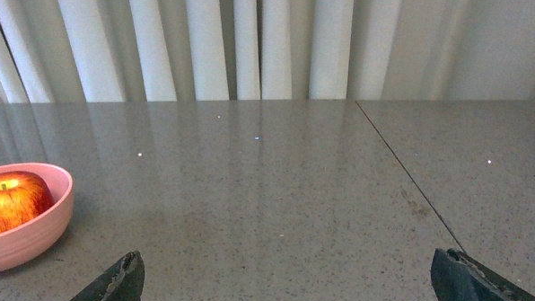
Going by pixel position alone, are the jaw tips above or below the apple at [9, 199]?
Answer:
below
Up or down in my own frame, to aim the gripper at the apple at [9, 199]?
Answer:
down
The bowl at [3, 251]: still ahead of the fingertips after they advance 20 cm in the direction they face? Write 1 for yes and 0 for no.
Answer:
0
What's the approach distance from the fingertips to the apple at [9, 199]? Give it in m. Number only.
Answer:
0.177
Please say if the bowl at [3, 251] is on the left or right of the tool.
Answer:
left
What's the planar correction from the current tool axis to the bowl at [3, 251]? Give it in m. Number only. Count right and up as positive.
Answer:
(-0.201, -0.119)
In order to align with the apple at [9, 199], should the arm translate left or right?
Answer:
left
